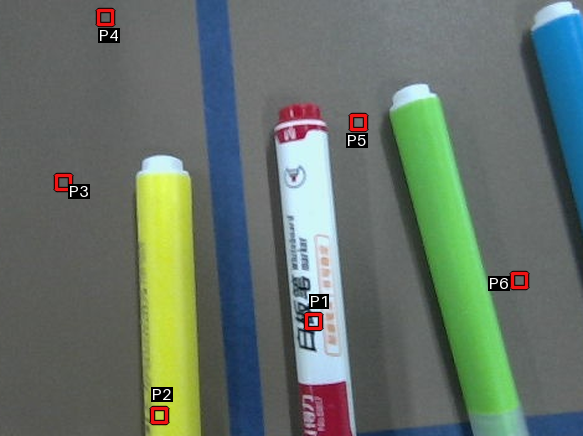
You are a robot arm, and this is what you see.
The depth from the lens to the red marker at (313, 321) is 0.16 meters.
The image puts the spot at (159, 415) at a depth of 0.16 meters.
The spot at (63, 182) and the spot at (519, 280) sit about 0.14 meters from each other.
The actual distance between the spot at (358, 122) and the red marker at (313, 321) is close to 0.06 meters.
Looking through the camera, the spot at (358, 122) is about 0.18 meters away.
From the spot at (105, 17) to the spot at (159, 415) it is 0.12 meters.
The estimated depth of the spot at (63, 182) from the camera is 0.18 meters.
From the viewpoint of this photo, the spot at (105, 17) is 0.18 meters away.
